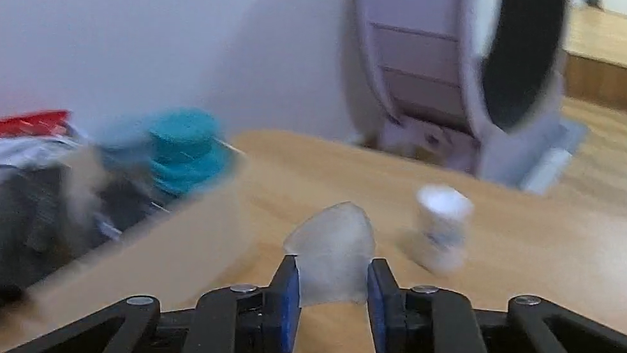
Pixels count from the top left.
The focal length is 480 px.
- From this photo, how wide is the small white bottle?
- 3.2cm
- What's your best estimate of how long the small white bottle is?
- 5.3cm
- The wooden table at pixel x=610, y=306 is how far from the purple cat wheel at pixel x=464, y=12?
- 76.1cm
